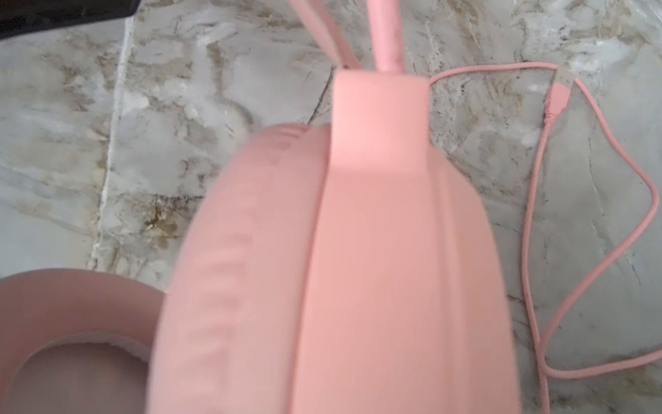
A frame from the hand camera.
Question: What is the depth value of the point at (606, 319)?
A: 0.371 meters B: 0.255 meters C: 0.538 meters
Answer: B

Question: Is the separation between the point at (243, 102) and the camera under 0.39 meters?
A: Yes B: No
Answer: A

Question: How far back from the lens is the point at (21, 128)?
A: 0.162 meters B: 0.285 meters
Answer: B

